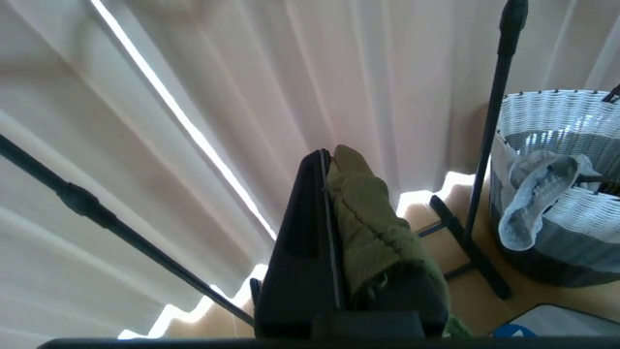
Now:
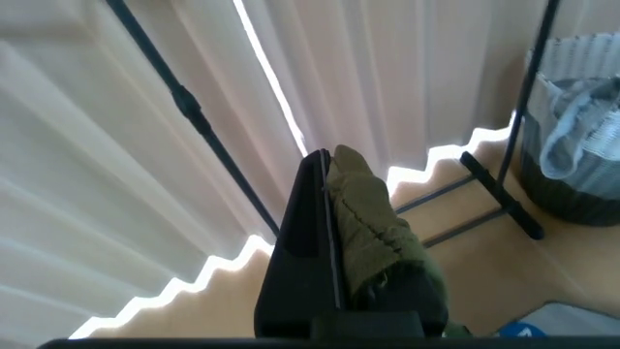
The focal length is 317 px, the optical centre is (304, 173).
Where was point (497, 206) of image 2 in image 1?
[466, 259]
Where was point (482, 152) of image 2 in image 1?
[454, 197]
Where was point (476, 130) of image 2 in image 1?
[449, 174]
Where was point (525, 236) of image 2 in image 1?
[493, 295]
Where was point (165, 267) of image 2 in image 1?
[114, 320]
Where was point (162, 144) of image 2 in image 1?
hidden
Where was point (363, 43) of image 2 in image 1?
[309, 102]
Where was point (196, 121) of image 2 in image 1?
[94, 215]
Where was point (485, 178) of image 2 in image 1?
[455, 227]
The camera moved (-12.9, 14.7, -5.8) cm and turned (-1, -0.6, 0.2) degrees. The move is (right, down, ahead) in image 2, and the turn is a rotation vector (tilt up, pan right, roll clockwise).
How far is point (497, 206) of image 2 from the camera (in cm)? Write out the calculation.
Match in image 1: (466, 259)
Lens distortion: small
Corrected for the turn = (466, 259) rotated by (1, 0.6, -0.2) degrees = (470, 253)
Parallax in y = 253 - 206 = 47 px
Pixels from centre = 253 - 173 = 80 px
Depth = (focal length * move down - pixels from centre * move ahead) / parallax = (317 * 14.7 - 80 * (-5.8)) / 47 = (4659.9 - (-464)) / 47 = 5123.9 / 47 = 109.0 cm
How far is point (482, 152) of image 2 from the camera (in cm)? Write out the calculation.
Match in image 1: (454, 197)
Lens distortion: small
Corrected for the turn = (454, 197) rotated by (1, 0.6, -0.2) degrees = (458, 191)
Parallax in y = 191 - 152 = 39 px
Pixels from centre = 191 - 173 = 18 px
Depth = (focal length * move down - pixels from centre * move ahead) / parallax = (317 * 14.7 - 18 * (-5.8)) / 39 = (4659.9 - (-104.4)) / 39 = 4764.3 / 39 = 122.2 cm
